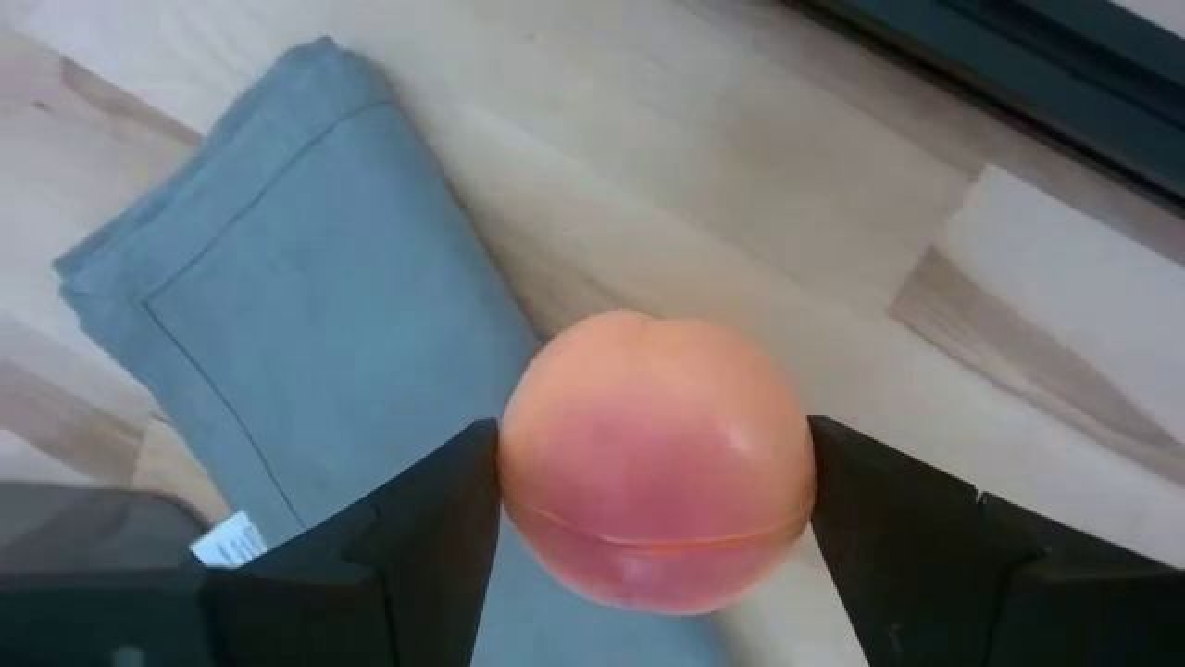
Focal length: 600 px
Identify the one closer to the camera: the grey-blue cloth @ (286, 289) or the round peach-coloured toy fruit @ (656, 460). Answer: The round peach-coloured toy fruit.
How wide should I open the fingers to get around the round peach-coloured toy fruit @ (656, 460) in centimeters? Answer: 4.8 cm.
